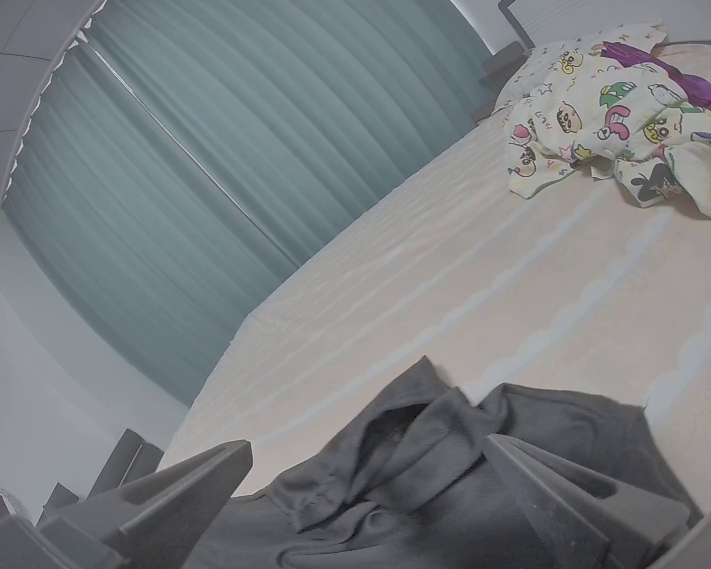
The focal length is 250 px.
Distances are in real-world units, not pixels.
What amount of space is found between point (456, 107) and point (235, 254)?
153.8 centimetres

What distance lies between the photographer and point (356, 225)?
0.989 metres

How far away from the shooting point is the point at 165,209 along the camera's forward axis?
4.278 ft

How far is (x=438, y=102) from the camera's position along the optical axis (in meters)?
1.242

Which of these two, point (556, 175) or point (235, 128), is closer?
point (556, 175)

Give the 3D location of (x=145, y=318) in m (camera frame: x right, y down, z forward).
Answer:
(-1.533, 0.204, 1.529)

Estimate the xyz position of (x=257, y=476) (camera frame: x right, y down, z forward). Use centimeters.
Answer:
(-10.6, 20.0, 21.5)

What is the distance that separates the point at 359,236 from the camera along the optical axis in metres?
0.774

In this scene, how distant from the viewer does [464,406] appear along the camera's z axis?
112mm

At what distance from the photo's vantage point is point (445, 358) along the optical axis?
0.185 m

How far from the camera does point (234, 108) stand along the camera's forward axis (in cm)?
115.3

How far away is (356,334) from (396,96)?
1.419 meters

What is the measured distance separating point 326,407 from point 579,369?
215mm

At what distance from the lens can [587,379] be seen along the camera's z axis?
99 mm

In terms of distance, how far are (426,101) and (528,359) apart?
1.550 meters

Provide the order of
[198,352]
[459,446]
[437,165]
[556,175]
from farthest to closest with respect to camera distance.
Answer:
[198,352]
[437,165]
[556,175]
[459,446]

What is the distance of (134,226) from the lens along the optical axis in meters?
1.311

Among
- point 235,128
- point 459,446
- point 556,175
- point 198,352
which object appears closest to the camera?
point 459,446

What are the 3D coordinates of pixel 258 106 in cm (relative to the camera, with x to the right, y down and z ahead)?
(-50.3, -94.4, 116.5)

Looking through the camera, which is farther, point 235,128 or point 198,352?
point 198,352

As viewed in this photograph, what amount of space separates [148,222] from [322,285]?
57.24 inches

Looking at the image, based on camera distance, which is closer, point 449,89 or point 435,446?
point 435,446

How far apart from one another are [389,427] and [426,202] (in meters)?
0.522
